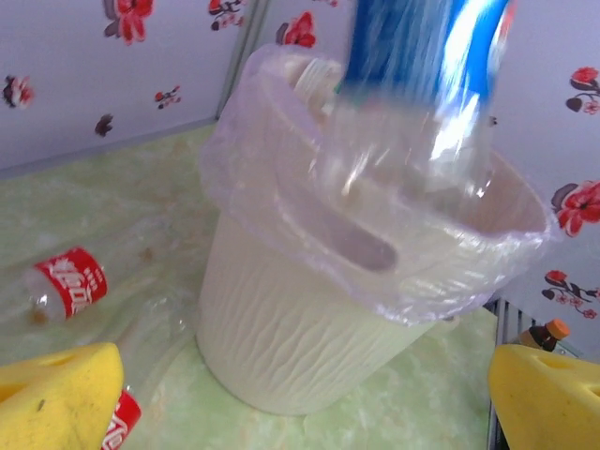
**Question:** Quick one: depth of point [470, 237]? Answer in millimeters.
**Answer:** 204

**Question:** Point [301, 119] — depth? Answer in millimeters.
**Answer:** 227

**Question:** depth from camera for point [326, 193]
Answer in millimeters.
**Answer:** 210

